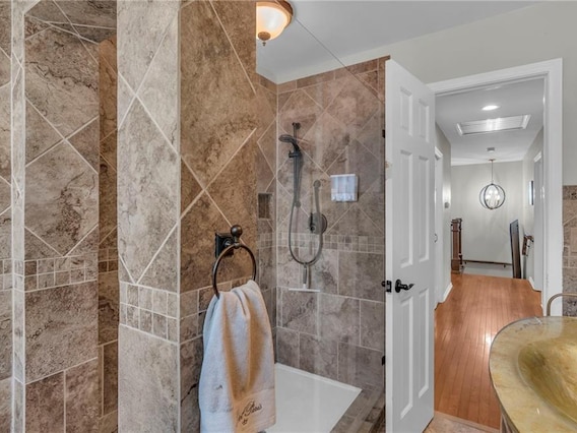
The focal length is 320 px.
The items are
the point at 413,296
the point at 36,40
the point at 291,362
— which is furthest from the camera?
the point at 291,362

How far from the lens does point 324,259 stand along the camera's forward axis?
7.50 ft

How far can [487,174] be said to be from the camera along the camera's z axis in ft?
25.2

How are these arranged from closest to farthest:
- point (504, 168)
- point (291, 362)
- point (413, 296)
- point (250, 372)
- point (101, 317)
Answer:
1. point (250, 372)
2. point (101, 317)
3. point (413, 296)
4. point (291, 362)
5. point (504, 168)

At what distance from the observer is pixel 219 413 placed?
75 centimetres

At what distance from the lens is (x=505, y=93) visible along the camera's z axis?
3.01m

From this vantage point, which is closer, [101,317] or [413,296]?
[101,317]

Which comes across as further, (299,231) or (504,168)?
(504,168)

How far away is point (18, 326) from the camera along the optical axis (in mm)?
1138

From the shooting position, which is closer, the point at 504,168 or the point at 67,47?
the point at 67,47

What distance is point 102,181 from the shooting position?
1.38m

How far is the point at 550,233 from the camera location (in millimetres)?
1706

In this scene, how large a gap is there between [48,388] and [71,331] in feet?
0.64

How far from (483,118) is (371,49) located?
239 centimetres

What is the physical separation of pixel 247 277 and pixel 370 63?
74.4 inches

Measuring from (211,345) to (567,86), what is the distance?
2.11 m

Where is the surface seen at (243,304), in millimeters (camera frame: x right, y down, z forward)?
(-115, 224, 827)

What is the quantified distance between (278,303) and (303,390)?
1.93ft

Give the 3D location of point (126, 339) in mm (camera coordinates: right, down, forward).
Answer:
(-439, 335, 880)

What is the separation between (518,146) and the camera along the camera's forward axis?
572cm

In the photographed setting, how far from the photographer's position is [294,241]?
231 centimetres

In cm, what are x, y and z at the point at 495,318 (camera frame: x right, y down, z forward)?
(254, 126, 396)

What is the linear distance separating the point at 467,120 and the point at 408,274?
3065mm
